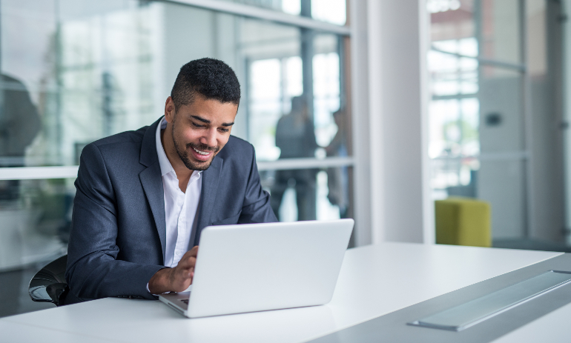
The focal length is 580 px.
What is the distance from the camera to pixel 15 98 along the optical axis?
259 cm

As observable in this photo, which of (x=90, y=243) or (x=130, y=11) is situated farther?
(x=130, y=11)

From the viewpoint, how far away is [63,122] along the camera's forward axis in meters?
2.75

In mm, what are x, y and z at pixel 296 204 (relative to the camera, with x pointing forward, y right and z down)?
(3984, 80, 226)

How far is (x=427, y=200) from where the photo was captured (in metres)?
3.97

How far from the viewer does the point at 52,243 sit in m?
2.77

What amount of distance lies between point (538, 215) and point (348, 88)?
346 cm

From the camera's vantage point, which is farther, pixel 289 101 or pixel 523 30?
pixel 523 30

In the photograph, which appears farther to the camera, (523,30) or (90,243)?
(523,30)

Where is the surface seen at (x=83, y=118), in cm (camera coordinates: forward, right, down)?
(280, -99, -26)

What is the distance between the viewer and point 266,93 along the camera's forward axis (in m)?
3.74

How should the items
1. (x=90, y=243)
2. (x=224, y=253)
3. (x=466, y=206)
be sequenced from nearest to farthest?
1. (x=224, y=253)
2. (x=90, y=243)
3. (x=466, y=206)

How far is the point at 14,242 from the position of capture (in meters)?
2.63

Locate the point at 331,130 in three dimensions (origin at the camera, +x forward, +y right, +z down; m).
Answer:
(4.21, 0.34, -0.30)

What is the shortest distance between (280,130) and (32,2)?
171 cm

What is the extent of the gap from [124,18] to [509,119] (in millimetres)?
4788

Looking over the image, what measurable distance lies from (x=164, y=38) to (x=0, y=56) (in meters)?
0.88

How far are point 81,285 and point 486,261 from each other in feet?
4.17

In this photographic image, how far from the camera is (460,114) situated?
5.72 meters

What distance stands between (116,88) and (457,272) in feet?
6.44

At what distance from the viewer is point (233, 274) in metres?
1.22

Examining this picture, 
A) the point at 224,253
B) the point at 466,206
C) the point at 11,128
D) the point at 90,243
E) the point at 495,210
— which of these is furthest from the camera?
the point at 495,210

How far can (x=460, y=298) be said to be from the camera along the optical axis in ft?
4.59
